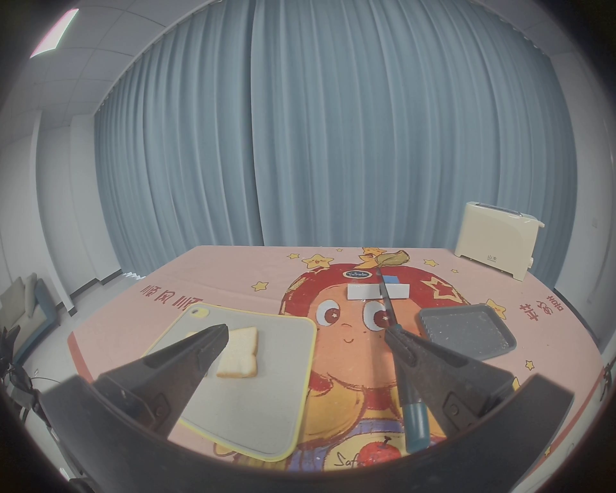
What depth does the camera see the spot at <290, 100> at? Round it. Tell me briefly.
The spot at <290, 100> sits about 0.75 metres away.
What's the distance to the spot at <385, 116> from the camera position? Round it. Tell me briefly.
Close to 0.70 metres.
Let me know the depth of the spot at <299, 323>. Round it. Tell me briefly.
I'd say 0.25 metres.
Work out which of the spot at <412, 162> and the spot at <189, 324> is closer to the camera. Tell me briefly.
The spot at <189, 324> is closer.
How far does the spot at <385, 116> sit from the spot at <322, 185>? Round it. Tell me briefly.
Approximately 0.53 metres.
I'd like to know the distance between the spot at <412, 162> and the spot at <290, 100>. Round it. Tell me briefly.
I'd say 0.77 metres.
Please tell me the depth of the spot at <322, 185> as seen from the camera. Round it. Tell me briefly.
Its depth is about 0.93 metres.
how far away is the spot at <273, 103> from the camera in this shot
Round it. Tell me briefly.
About 0.79 metres.
